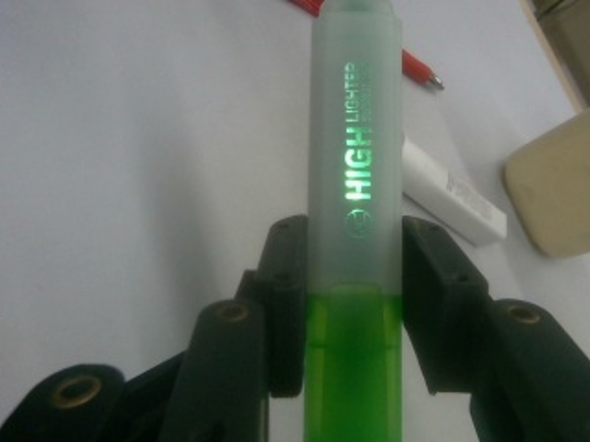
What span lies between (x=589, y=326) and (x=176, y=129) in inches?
12.04

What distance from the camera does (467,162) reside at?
10.67 inches

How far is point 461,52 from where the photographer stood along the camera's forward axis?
0.324 meters

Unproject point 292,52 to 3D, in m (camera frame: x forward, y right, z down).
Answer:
(0.221, -0.001, -0.093)

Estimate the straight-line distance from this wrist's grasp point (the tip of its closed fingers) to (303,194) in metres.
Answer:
0.082

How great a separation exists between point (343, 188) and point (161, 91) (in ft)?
0.400

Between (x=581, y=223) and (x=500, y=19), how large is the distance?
262mm

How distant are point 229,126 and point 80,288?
91mm

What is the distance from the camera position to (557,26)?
1.420 metres

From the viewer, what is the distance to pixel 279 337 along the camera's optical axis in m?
0.071

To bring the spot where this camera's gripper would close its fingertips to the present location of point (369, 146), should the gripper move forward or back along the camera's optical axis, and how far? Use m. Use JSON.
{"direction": "back", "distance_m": 0.029}

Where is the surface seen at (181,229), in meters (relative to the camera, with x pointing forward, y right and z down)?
(0.155, -0.043, 0.003)

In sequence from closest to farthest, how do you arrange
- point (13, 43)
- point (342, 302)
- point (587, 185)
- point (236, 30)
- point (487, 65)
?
point (342, 302) < point (13, 43) < point (236, 30) < point (587, 185) < point (487, 65)

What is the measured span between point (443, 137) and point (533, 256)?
4.19 inches

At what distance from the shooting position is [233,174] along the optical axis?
0.175 meters

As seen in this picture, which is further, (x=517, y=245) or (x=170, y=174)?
(x=517, y=245)

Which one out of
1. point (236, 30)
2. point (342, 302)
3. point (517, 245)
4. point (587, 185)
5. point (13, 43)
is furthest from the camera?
point (517, 245)

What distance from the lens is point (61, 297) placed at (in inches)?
5.06

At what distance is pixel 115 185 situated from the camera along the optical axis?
0.489 ft

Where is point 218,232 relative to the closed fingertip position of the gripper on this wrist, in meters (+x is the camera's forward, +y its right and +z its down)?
(0.050, -0.046, -0.002)

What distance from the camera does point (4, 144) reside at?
0.136 metres

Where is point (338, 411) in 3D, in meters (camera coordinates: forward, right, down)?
(0.074, 0.008, 0.035)

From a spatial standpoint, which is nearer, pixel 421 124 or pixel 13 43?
pixel 13 43

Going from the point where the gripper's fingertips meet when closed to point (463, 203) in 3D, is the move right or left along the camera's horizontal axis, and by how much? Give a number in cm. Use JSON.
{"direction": "right", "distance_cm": 7.8}

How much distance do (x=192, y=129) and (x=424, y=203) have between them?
12.8cm

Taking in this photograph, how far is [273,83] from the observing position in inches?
8.10
